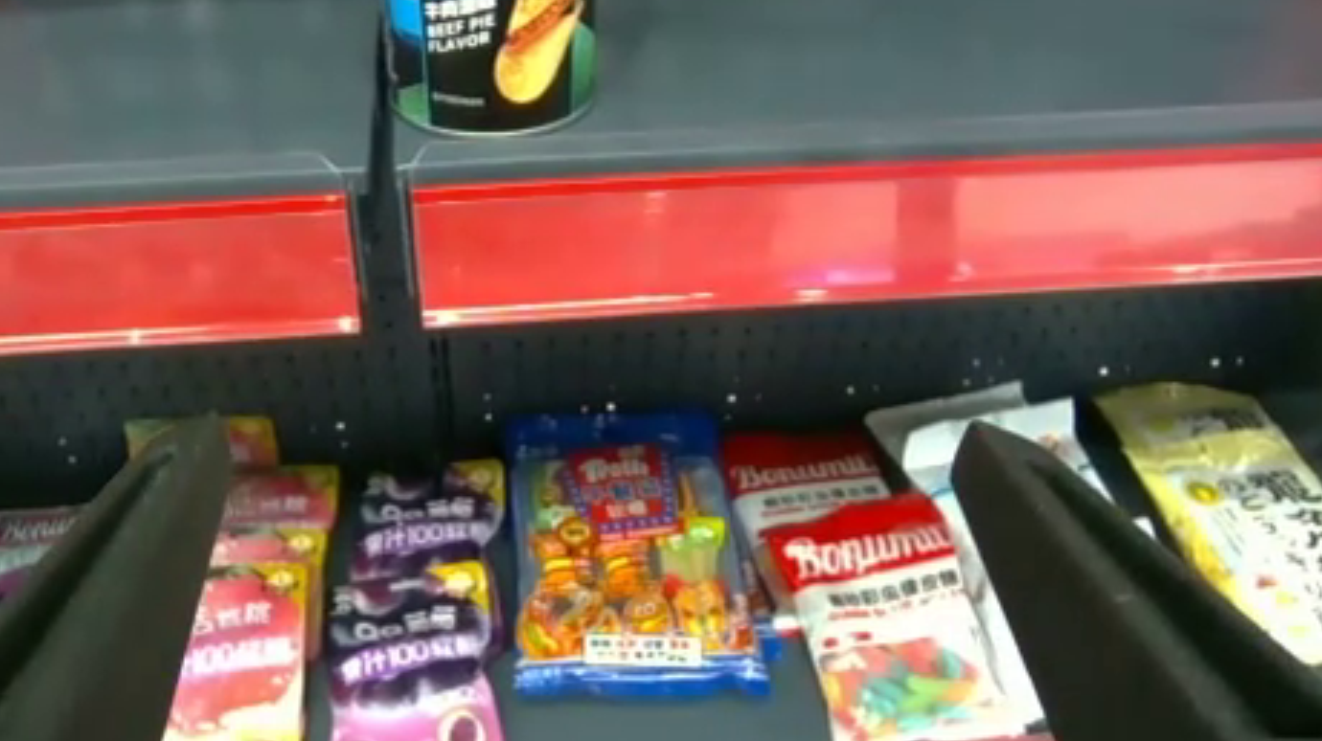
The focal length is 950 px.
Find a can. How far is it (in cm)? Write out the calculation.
Pixel: (492, 18)
Edges: (386, 47), (593, 47)
Span in pixels = 593 − 386 = 207 px
Actual span ≈ 6.0 cm
Distance from the camera = focal length × actual span ÷ span in pixels = 950 × 6.0 ÷ 207 = 27.5 cm
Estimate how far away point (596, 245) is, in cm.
27.2
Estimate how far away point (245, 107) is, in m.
0.292
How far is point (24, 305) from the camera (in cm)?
27.3
